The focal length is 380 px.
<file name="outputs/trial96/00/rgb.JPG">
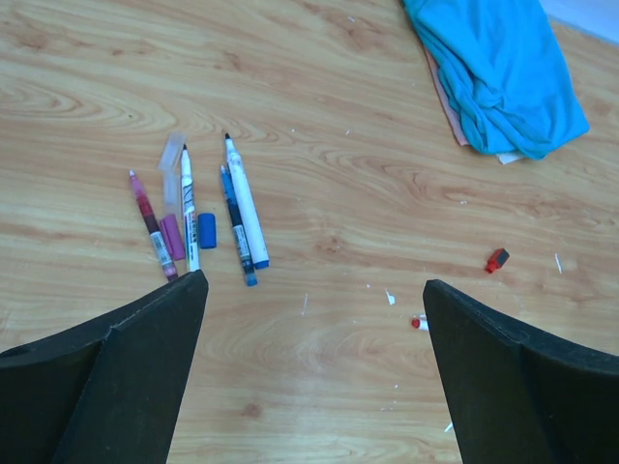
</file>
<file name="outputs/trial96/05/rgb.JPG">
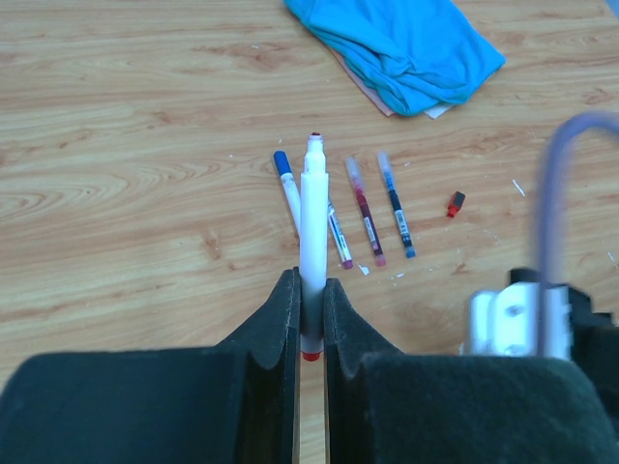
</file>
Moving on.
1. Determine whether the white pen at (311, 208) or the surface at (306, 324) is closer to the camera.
The surface at (306, 324), by the look of it.
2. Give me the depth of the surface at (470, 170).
Approximately 50 centimetres.
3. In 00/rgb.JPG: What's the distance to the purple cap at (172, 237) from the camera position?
That's 33 centimetres.
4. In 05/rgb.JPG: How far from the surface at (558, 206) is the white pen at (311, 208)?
Straight line: 50 centimetres.
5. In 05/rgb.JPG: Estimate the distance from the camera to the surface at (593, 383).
About 21 centimetres.
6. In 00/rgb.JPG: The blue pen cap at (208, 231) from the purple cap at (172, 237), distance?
That's roughly 3 centimetres.
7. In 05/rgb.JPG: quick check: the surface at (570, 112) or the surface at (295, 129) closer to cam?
Pretty sure it's the surface at (295, 129).
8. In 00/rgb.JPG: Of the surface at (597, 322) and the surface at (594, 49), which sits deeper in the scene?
The surface at (594, 49) is more distant.
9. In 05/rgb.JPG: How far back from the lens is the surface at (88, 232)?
About 39 centimetres.
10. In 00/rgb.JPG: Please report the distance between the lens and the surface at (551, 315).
Somewhere near 46 centimetres.
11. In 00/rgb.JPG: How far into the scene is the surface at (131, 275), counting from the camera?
The depth is 32 centimetres.
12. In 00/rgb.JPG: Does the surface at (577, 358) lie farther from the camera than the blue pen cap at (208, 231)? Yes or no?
No.
